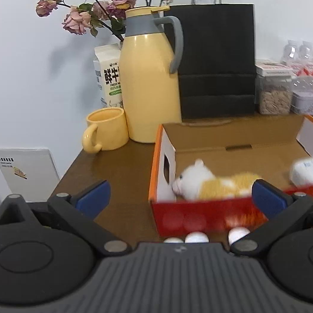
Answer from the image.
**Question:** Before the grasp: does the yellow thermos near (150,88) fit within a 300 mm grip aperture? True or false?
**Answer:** True.

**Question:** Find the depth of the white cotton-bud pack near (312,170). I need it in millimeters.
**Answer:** Looks like 307 mm.

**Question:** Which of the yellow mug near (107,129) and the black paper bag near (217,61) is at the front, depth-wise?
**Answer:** It's the yellow mug.

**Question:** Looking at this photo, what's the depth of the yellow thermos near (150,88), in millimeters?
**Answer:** Looks like 481 mm.

